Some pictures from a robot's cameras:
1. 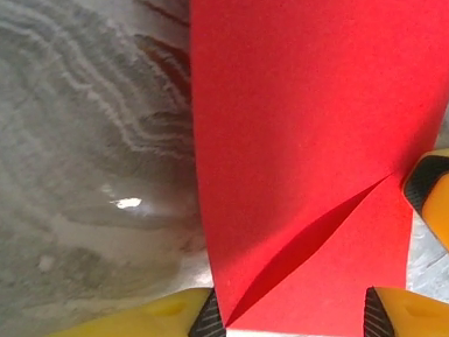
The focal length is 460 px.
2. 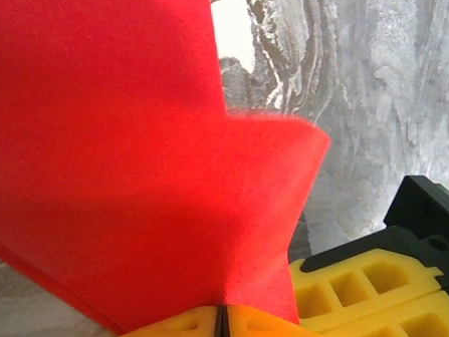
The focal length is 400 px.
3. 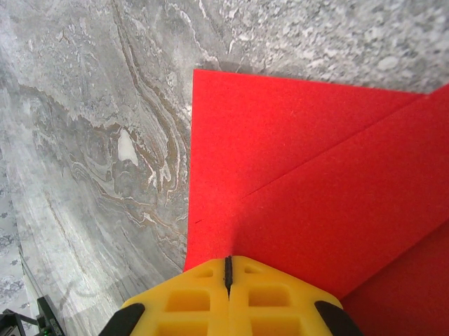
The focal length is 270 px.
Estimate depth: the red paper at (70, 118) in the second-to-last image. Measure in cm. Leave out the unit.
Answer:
5.8
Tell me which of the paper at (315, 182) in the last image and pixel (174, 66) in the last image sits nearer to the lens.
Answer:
paper at (315, 182) in the last image
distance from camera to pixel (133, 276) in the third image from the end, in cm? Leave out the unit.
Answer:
9.2
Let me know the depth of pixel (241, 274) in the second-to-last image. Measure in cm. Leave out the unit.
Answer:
9.1
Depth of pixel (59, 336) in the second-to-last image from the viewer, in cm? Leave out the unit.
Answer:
6.9
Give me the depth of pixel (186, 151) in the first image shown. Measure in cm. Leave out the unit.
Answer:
8.6
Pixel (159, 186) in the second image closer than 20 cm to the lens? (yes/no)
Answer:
Yes.
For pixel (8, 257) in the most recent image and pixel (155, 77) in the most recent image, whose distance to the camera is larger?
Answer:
pixel (8, 257) in the most recent image
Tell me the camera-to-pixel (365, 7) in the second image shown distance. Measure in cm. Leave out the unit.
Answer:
15.3
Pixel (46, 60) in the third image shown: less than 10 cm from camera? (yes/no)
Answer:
No.
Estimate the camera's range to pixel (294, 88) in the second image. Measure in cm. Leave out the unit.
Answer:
12.1
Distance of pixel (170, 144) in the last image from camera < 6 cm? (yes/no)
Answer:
No.
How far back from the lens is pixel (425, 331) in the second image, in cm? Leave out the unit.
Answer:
10.6
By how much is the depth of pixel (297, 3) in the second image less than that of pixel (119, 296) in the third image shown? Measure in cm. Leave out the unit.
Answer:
7.8
